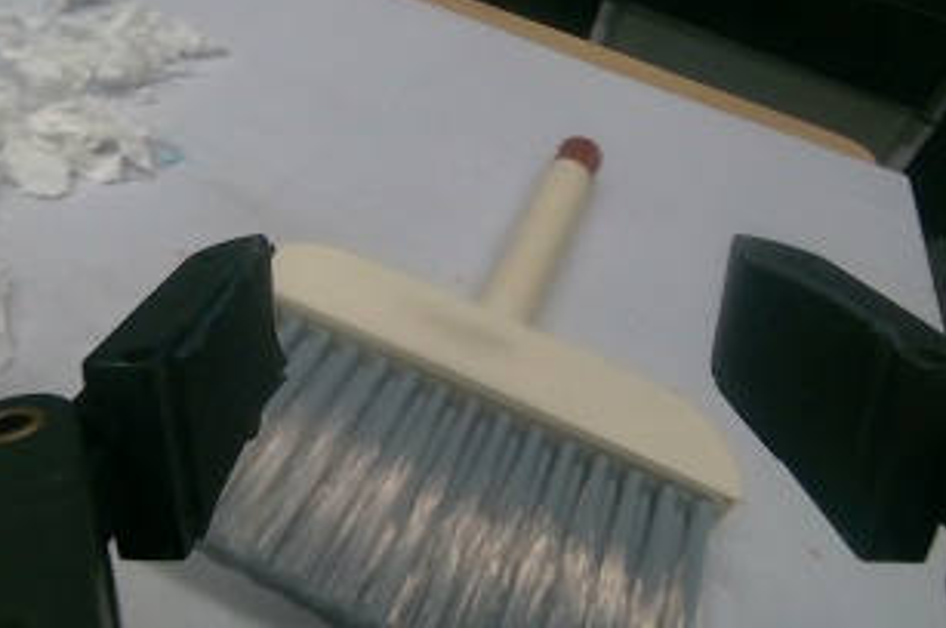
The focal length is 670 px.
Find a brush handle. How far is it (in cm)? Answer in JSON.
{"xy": [540, 235], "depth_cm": 27.3}
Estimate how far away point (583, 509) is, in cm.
18.0
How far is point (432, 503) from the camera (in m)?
0.17
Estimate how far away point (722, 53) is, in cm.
158.1
